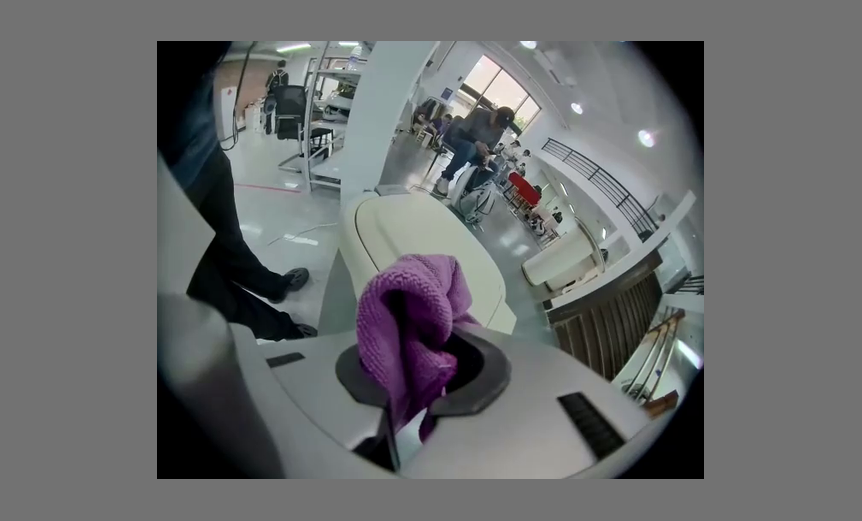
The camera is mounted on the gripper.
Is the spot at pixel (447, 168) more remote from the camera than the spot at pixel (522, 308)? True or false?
True
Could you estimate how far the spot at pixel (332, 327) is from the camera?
29.9cm
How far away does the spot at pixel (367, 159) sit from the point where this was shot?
63.7cm
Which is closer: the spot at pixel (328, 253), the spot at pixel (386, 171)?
The spot at pixel (328, 253)
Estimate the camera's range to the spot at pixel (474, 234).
114.8cm
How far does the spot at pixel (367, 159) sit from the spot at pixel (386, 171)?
62.5cm
